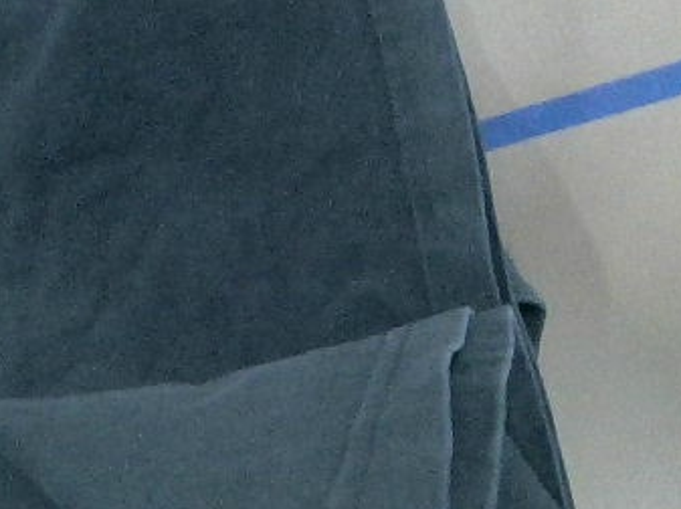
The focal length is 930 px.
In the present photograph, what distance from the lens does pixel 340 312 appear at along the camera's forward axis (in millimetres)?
302

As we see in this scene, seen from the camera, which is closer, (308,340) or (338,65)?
(338,65)

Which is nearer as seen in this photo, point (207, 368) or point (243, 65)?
point (243, 65)

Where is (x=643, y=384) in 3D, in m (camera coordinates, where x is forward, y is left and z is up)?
(0.309, -0.095, -0.041)

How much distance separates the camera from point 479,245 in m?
0.292

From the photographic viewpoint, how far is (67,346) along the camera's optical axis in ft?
1.028

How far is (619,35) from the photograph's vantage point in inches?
11.22

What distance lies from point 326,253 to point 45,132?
9.9 centimetres

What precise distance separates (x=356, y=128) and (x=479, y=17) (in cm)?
4.9

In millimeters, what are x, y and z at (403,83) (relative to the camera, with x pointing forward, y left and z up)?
(283, -18, 51)

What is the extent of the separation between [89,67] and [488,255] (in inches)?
5.39

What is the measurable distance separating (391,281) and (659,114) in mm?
94

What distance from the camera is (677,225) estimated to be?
11.66 inches

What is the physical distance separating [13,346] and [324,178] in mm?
124

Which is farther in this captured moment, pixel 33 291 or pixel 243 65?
pixel 33 291

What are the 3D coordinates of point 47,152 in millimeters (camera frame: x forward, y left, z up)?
(296, 95, 33)

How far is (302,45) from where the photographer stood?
0.930ft

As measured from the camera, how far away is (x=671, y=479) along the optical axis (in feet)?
1.033

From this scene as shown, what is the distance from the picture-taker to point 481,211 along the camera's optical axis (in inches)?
11.41

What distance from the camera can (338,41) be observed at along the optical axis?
282 mm
